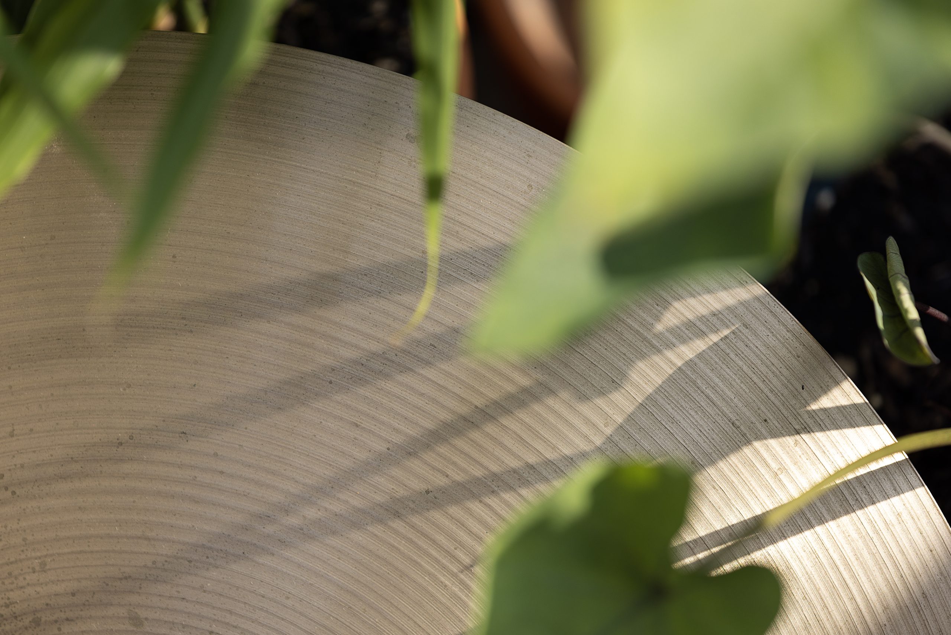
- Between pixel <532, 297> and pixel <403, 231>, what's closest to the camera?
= pixel <532, 297>
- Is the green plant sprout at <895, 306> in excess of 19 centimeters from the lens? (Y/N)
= Y
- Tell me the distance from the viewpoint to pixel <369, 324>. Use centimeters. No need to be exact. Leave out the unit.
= 26
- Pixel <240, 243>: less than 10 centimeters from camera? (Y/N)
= N
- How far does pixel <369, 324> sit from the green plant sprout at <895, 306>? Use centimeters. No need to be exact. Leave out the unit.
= 15
